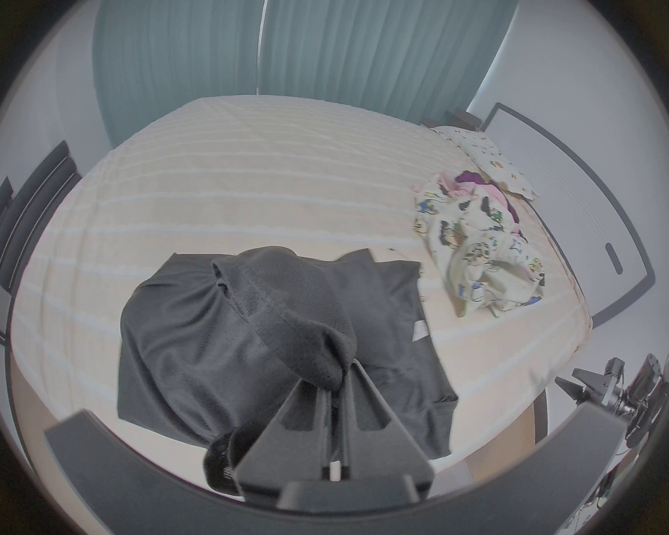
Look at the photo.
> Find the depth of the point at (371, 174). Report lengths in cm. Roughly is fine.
Roughly 38 cm from the viewpoint.
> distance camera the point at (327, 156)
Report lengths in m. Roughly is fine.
Estimated at 0.39 m.
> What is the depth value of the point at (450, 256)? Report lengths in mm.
I'd say 257 mm.
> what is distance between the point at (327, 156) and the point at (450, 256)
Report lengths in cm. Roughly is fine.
Close to 34 cm.
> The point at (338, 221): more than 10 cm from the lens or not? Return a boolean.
True
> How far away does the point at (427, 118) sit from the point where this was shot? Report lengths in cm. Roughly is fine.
Its depth is about 119 cm.
